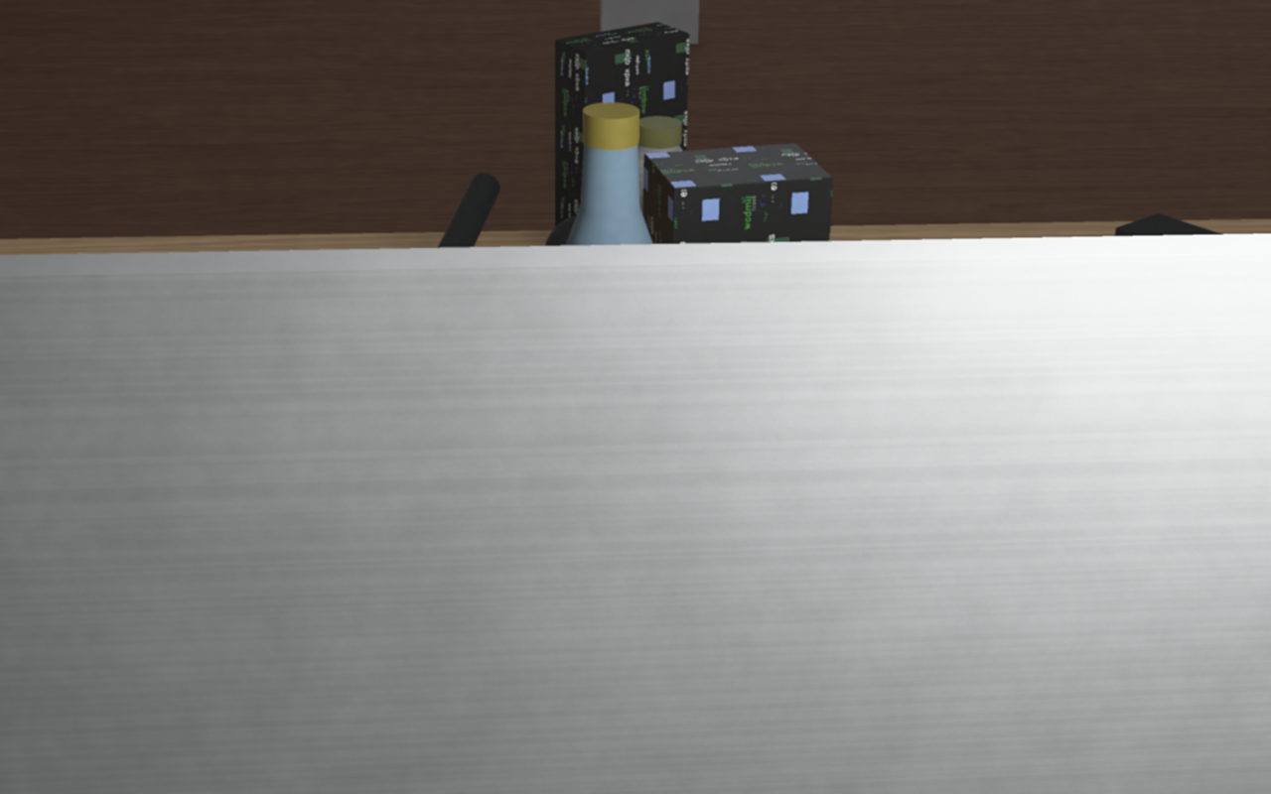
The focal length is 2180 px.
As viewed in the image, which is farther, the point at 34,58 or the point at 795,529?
the point at 34,58

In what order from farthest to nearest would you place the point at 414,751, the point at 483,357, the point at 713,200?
the point at 713,200
the point at 414,751
the point at 483,357

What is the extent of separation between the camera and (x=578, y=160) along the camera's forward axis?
1.54 meters

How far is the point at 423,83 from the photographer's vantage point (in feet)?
14.44

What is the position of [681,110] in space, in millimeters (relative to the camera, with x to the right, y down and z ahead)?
(33, -206, 1570)

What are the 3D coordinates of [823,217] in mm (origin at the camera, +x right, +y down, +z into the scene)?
(110, -105, 1280)

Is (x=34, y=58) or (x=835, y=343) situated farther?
(x=34, y=58)

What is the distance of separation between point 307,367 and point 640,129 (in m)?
0.72

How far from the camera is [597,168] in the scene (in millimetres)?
1155

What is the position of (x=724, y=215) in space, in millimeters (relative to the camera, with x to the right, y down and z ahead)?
(51, -105, 1263)

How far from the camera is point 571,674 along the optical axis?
0.81 meters

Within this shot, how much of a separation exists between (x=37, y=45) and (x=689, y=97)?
1.41 meters

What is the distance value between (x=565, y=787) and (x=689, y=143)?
330.4 cm

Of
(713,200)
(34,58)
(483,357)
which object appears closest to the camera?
(483,357)

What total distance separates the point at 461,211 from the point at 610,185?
0.36m

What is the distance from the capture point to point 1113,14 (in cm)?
500.2

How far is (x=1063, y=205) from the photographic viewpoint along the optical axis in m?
3.79

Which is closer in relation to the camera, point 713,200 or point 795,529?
point 795,529

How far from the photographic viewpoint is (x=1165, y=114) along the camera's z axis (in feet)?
14.09

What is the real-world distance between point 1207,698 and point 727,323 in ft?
0.82

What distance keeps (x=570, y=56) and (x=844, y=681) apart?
783mm

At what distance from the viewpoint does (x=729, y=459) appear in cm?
78.2

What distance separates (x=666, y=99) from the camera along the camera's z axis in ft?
5.11
